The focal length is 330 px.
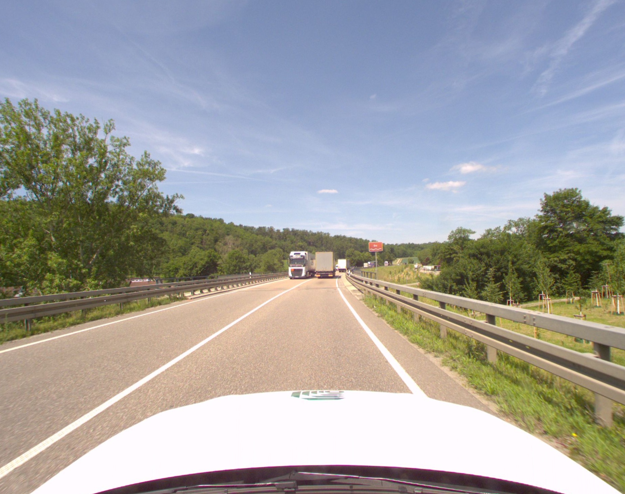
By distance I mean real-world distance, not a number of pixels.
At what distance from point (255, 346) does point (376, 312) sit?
5792mm

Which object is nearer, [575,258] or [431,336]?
[431,336]

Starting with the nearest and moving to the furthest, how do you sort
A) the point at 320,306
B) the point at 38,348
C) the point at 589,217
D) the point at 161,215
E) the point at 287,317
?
the point at 38,348 < the point at 287,317 < the point at 320,306 < the point at 161,215 < the point at 589,217

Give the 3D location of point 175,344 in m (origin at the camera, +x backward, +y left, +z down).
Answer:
(-6.56, 2.80, 1.97)

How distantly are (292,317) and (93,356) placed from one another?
17.5ft

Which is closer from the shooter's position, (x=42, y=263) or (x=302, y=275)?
(x=42, y=263)

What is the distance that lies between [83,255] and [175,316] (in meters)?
30.7

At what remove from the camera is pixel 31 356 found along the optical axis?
19.1 ft

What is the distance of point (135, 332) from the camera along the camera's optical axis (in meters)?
7.85

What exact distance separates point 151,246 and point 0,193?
13.8 meters

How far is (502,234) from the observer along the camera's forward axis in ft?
160

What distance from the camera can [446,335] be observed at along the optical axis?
6962mm

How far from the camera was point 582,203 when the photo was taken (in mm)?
50241

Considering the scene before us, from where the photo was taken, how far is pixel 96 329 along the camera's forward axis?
836 centimetres

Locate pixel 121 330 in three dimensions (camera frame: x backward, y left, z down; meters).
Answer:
(-8.24, 4.90, 2.12)

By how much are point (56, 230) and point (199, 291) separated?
19.6m

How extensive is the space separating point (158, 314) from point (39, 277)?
27.3 m

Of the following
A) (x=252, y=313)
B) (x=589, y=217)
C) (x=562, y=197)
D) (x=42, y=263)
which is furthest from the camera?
(x=562, y=197)

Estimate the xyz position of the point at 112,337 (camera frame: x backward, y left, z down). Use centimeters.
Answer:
(-752, 469, 210)

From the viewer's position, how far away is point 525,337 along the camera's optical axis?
12.0 feet

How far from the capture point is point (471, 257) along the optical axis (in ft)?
164

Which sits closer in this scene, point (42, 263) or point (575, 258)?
point (42, 263)

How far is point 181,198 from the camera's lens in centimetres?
3506
